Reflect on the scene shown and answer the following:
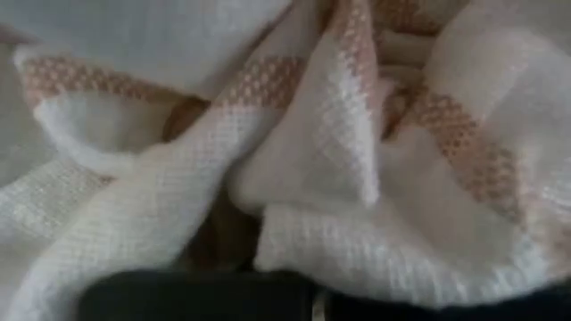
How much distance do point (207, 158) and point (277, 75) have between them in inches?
1.18

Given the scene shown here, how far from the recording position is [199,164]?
0.077 metres

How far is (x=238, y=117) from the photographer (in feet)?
0.259

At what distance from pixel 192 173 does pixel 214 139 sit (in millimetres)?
11

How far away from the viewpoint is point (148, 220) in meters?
0.073

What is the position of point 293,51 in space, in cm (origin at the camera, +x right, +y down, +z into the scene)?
(0.1, -3.1, 8.2)

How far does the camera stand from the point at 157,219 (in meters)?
0.073

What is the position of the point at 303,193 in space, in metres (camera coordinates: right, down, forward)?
(0.004, 0.008, 0.076)

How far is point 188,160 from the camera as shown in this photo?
0.251ft

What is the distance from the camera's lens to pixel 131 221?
0.236ft

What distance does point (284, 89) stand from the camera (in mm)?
81

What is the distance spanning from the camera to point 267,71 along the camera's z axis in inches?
3.16

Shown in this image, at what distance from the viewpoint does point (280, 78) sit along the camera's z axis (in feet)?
0.264

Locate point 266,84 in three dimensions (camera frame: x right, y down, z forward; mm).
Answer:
(-6, -21, 80)
